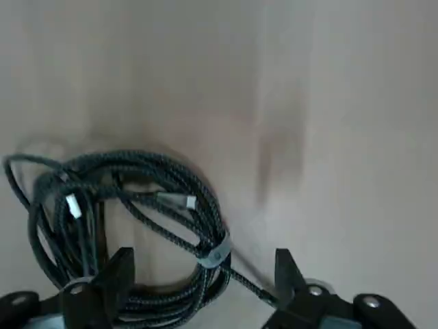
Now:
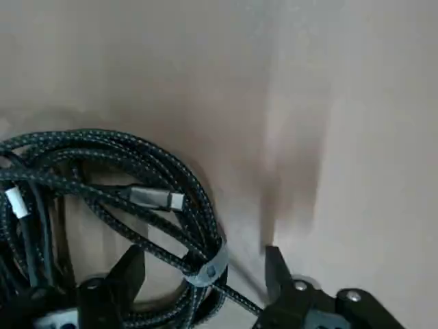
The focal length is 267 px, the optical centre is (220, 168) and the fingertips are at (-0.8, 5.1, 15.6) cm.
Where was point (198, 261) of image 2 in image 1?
[207, 247]
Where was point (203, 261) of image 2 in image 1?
[211, 247]
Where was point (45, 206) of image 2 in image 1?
[93, 208]
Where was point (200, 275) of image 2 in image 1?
[209, 258]
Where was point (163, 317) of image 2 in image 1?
[181, 296]
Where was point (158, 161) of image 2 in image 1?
[176, 173]
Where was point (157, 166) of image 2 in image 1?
[175, 177]
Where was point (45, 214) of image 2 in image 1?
[93, 214]
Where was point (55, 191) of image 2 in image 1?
[100, 196]
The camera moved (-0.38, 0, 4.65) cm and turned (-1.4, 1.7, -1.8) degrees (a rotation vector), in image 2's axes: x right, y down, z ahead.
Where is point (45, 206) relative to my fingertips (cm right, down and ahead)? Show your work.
Same point in image 1: (93, 208)
Lens distortion: small
Corrected for the turn = (93, 208) rotated by (1.4, -1.7, 1.8) degrees = (82, 198)
Disparity in x = 82 - 45 = 37 px
Pixels from centre = 82 - 220 = -138 px
Depth = (focal length * move right - pixels from centre * move ahead) / disparity = (267 * (-0.38) - (-138) * 4.65) / 37 = (-101.46 - (-641.7)) / 37 = 540.24 / 37 = 14.6 cm
Right of the camera = (x - centre x) * depth / focal length = (45 - 220) * 14.6 / 267 = -9.6 cm
Down from the camera = (y - centre y) * depth / focal length = (206 - 168) * 14.6 / 267 = 2.1 cm
Offset = (right, down, depth) - fingertips = (-9.6, 2.1, 14.6) - (-0.8, 5.1, 15.6) = (-8.8, -3.0, -1.0) cm
If I closed now, would that point be between the fingertips? no
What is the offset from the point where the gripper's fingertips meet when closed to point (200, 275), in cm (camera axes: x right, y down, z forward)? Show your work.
Same point in image 1: (209, 258)
Lens distortion: small
Corrected for the turn = (209, 258) rotated by (1.4, -1.7, 1.8) degrees = (198, 250)
Disparity in y = 250 - 275 = -25 px
Pixels from centre = 250 - 168 = 82 px
Depth = (focal length * move down - pixels from centre * move ahead) / disparity = (267 * 0 - 82 * 4.65) / (-25) = (0 - 381.3) / (-25) = -381.3 / (-25) = 15.3 cm
Right of the camera = (x - centre x) * depth / focal length = (200 - 220) * 15.3 / 267 = -1.1 cm
Down from the camera = (y - centre y) * depth / focal length = (275 - 168) * 15.3 / 267 = 6.1 cm
Offset = (right, down, depth) - fingertips = (-1.1, 6.1, 15.3) - (-0.8, 5.1, 15.6) = (-0.3, 1.0, -0.3) cm
If I closed now, would that point be between the fingertips? maybe
